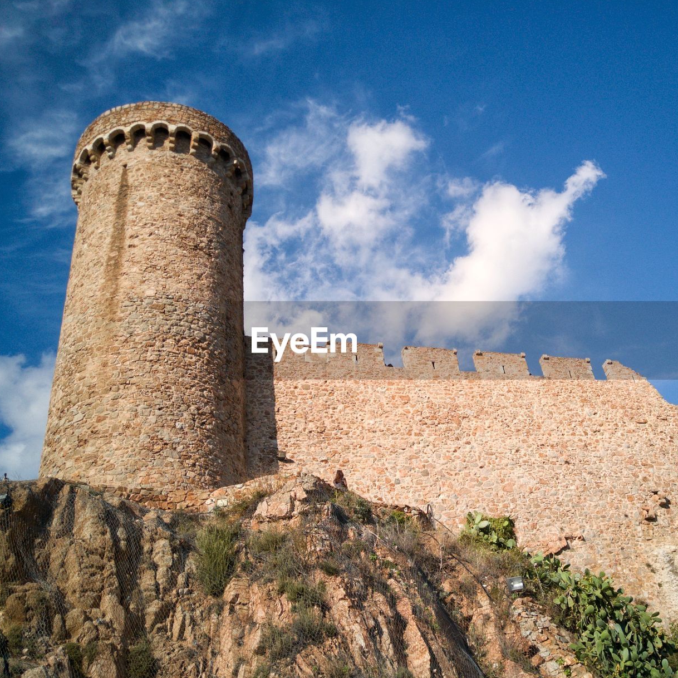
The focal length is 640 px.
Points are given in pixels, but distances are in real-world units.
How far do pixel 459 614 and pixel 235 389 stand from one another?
5.97 metres

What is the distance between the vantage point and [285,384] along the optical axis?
14.9m

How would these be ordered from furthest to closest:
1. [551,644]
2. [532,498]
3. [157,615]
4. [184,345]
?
[532,498] → [184,345] → [551,644] → [157,615]

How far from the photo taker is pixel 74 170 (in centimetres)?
1472

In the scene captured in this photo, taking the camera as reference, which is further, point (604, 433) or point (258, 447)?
point (604, 433)

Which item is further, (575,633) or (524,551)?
(524,551)

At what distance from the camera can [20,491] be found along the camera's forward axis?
7.63 metres

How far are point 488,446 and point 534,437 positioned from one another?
4.35 ft

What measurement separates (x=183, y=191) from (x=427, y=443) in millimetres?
7804

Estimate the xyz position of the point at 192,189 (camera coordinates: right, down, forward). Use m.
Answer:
(-3.12, -3.18, 13.62)

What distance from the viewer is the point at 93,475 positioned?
10167mm

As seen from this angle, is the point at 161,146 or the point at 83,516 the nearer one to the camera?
the point at 83,516

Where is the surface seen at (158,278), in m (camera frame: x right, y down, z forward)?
(-3.47, -1.16, 12.29)

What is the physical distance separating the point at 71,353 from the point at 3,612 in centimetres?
611

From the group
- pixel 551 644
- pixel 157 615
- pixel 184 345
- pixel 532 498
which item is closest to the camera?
pixel 157 615

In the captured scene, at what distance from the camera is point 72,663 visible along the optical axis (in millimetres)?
6435

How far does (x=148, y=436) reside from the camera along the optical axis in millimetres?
10574

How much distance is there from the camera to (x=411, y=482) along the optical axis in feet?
47.0

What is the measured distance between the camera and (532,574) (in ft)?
36.7

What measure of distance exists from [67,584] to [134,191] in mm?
8599

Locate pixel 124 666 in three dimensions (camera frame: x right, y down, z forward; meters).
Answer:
(-2.26, 3.45, 6.74)

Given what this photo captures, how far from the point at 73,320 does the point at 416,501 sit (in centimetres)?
805

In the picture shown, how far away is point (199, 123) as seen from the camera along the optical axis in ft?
46.7
